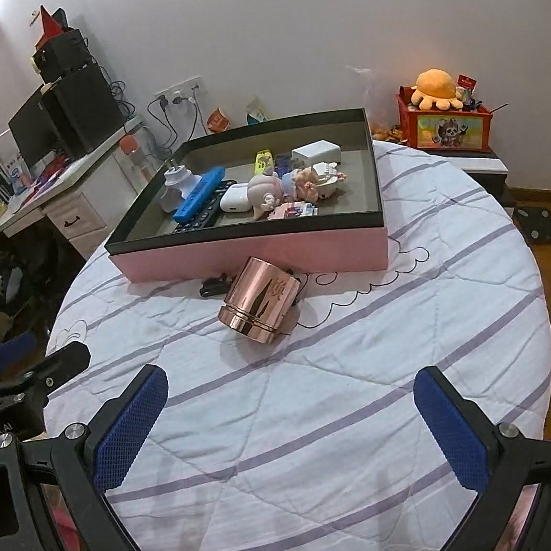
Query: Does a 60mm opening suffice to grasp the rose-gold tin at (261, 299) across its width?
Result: yes
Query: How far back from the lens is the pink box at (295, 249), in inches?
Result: about 9.2in
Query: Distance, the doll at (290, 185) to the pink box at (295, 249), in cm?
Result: about 8.4cm
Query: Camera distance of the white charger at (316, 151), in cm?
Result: about 33.2cm
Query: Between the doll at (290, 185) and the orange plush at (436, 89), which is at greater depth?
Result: the orange plush
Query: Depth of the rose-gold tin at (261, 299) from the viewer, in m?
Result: about 0.201m
